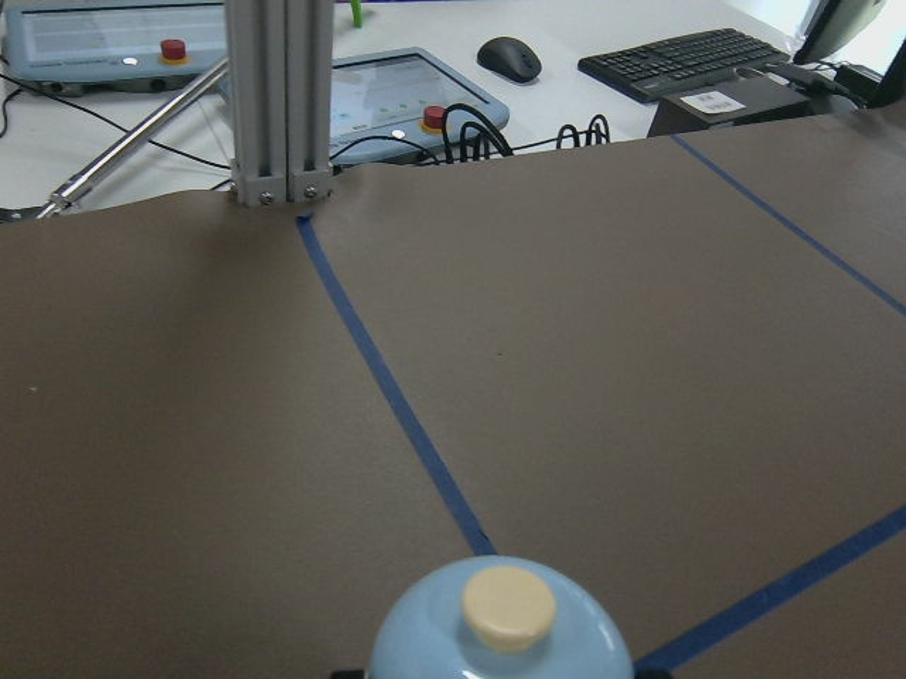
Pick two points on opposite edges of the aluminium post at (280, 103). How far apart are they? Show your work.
Physical size ≈ 5.7 cm
Edges: (231, 103), (329, 103)
Apparent size = 329 − 231 = 98 px
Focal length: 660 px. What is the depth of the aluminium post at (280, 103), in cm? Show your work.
Distance = focal length × physical size ÷ apparent size = 660 × 5.7 ÷ 98 = 38.4 cm
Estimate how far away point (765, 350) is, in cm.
37.4
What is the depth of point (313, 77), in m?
0.39
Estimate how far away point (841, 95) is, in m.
0.78
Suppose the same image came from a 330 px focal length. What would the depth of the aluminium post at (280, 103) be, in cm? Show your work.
Distance = focal length × physical size ÷ apparent size = 330 × 5.7 ÷ 98 = 19.2 cm
